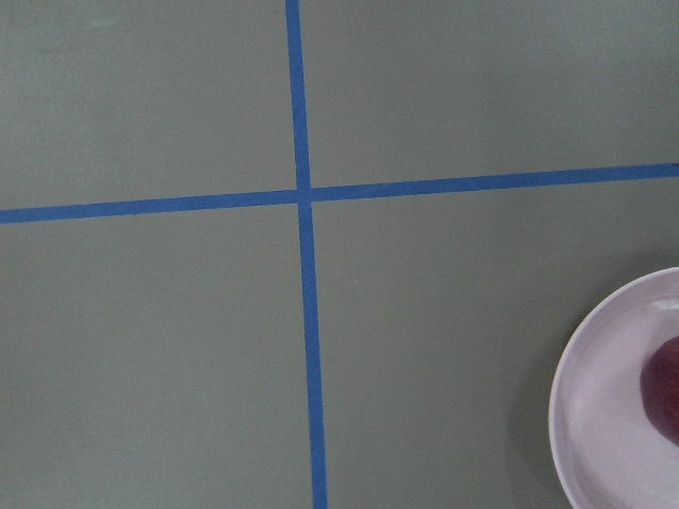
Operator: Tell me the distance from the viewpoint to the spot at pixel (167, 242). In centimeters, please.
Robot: 35.3 centimeters
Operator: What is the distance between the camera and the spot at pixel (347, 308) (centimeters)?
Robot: 34.8 centimeters
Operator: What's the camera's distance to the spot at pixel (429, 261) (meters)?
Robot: 0.349 meters
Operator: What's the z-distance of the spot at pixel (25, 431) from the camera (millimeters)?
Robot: 347 millimeters
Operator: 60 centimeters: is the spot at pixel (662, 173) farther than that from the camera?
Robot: no
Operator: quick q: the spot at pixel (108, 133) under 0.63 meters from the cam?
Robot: yes
